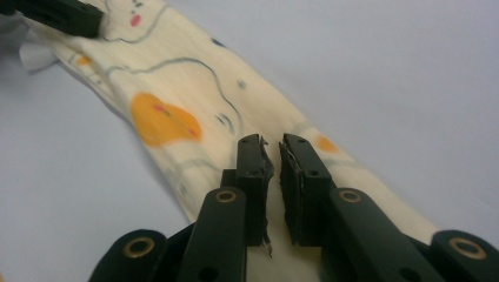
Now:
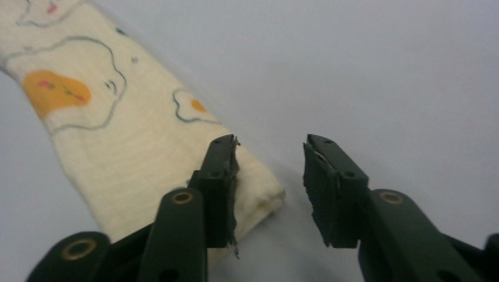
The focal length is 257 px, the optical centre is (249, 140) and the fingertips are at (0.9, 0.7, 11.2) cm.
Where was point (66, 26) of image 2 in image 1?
[157, 41]
